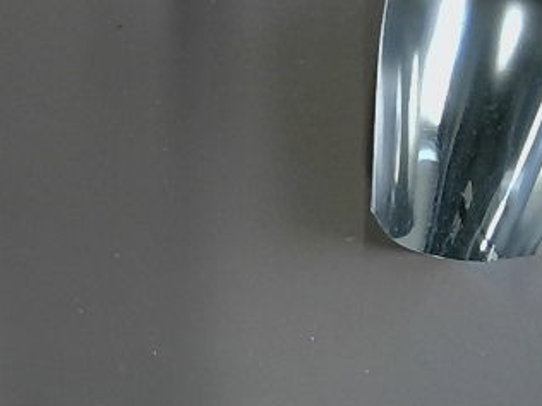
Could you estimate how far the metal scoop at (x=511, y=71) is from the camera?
312 mm.
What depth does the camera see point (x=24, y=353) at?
337 mm.
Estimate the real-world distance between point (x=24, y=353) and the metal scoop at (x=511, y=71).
232 mm.
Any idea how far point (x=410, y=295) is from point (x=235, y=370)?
81 mm.
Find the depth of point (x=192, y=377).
337 mm.
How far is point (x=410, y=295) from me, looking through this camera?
337 mm.
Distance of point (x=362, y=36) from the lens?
336 mm.
